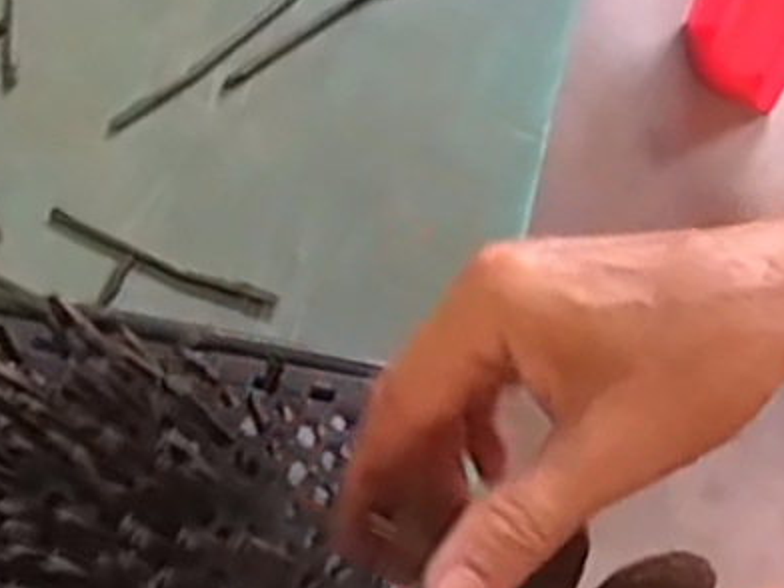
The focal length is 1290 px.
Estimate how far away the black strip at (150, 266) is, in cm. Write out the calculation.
Edge pixels: (47, 218), (275, 308)
True size ≈ 9.2 cm
Apparent size = √((275 − 47)² + (308 − 218)²) = 245 px
Distance = focal length × true size / apparent size = 1290 × 9.2 / 245 = 48.4 cm
